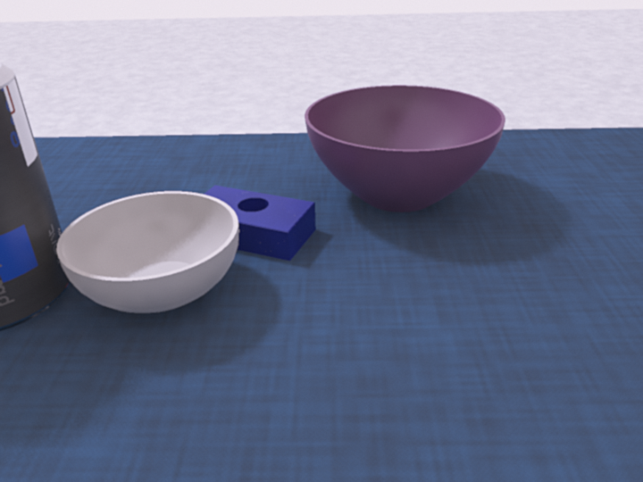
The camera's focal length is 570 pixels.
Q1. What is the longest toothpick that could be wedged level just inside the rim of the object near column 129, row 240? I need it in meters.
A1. 0.08

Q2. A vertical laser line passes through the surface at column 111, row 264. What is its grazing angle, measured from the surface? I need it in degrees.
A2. 47

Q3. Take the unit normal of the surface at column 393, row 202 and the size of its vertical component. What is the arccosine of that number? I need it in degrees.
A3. 47

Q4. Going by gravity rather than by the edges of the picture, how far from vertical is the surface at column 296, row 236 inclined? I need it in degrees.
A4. 0

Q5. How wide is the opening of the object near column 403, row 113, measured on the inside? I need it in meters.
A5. 0.11

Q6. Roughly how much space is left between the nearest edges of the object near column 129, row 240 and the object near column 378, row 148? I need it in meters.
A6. 0.07

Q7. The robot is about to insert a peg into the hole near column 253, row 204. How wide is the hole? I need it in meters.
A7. 0.02

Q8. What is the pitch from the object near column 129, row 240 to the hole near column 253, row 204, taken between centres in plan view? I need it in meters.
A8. 0.07

